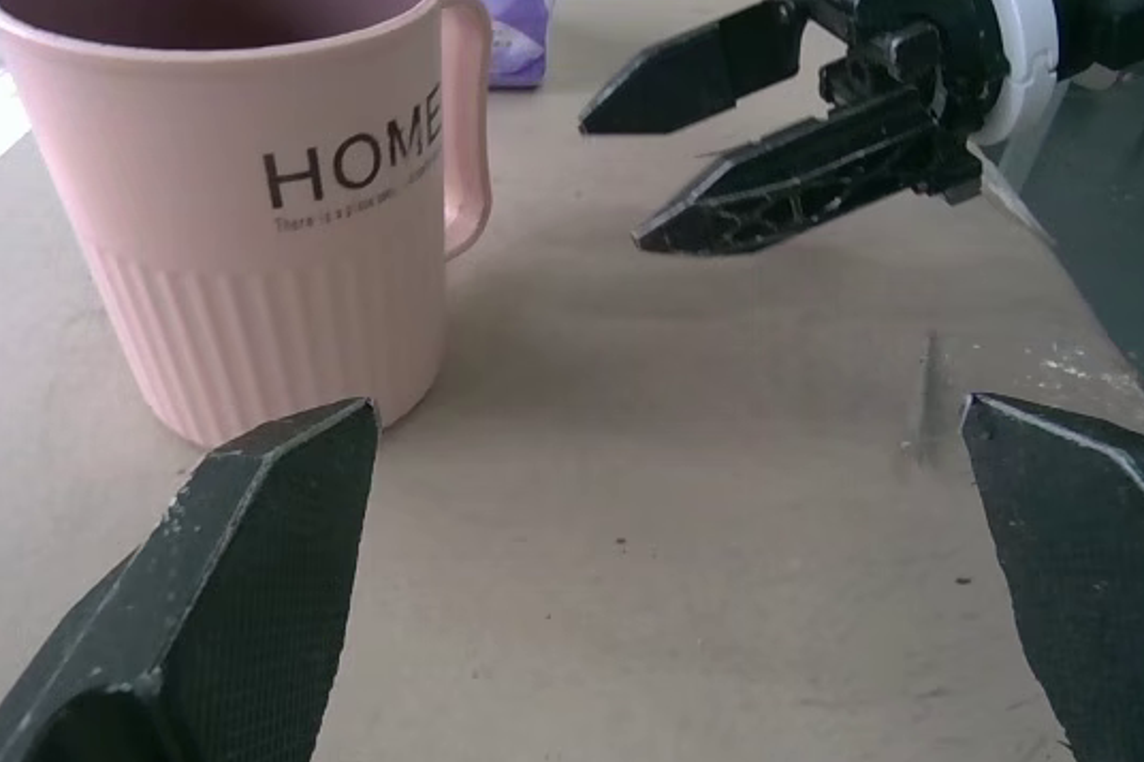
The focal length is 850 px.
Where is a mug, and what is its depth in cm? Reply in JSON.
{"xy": [252, 182], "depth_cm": 14.6}
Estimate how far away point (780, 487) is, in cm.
19.7
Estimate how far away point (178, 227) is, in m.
0.150
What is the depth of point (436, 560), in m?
0.175
